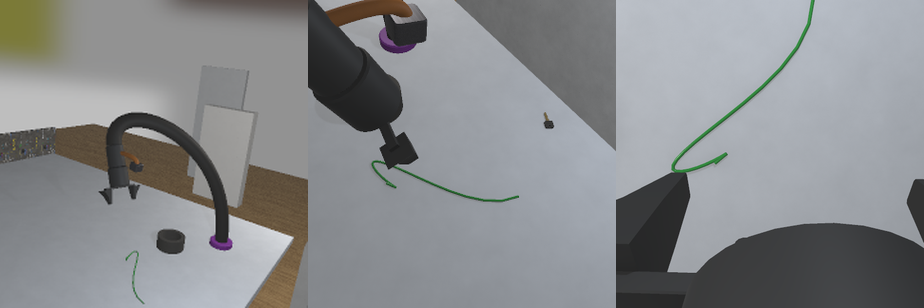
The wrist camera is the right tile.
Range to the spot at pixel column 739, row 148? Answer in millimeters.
347 mm
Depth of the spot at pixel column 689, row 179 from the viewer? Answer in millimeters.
348 mm
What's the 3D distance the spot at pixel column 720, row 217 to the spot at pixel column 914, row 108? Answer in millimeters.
298 mm
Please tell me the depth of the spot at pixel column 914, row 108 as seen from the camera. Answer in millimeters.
355 mm
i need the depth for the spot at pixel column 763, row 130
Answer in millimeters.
347 mm
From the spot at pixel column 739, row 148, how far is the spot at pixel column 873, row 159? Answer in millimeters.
181 mm
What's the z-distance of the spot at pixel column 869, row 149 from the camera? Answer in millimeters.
358 mm
